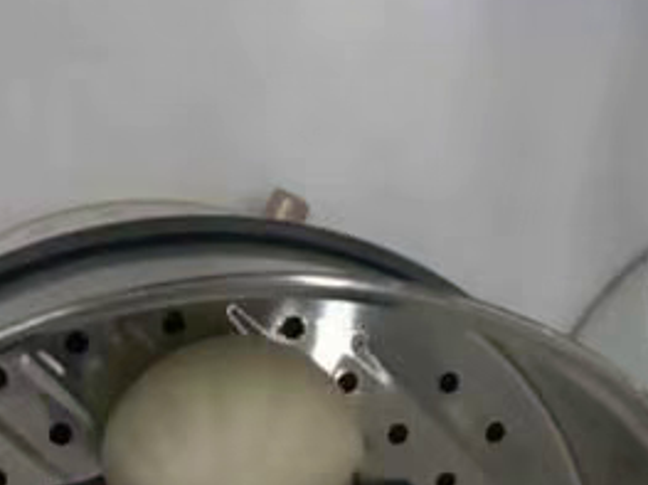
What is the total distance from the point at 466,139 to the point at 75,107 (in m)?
0.188

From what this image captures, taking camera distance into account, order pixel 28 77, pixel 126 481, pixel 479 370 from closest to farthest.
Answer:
pixel 126 481 → pixel 479 370 → pixel 28 77

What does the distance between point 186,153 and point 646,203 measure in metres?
0.243

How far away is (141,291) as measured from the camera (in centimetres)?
15.3

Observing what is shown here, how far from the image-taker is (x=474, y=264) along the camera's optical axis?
0.422 metres

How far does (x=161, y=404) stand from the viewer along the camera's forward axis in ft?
0.714

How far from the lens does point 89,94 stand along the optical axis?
35.1cm

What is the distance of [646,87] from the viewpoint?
0.445 metres

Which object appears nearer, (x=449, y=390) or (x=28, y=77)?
(x=449, y=390)

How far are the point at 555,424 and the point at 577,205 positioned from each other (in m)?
0.192

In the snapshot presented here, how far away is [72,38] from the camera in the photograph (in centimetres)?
34.5

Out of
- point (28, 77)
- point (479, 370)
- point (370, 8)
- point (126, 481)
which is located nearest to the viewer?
point (126, 481)

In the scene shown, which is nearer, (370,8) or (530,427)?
(530,427)

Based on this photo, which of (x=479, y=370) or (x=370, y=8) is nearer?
(x=479, y=370)

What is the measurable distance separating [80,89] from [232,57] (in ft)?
0.230

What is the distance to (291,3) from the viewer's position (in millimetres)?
378

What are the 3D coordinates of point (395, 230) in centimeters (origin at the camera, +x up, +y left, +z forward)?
(0.5, -3.2, 40.8)

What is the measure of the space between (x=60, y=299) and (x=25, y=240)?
206 millimetres

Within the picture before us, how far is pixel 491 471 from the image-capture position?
269 mm

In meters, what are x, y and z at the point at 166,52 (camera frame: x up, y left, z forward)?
(0.084, 0.071, 0.360)

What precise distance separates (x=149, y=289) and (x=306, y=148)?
24.2 cm

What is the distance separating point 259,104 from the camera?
378mm

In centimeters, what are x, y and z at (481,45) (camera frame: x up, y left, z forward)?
(9.3, -7.2, 41.2)
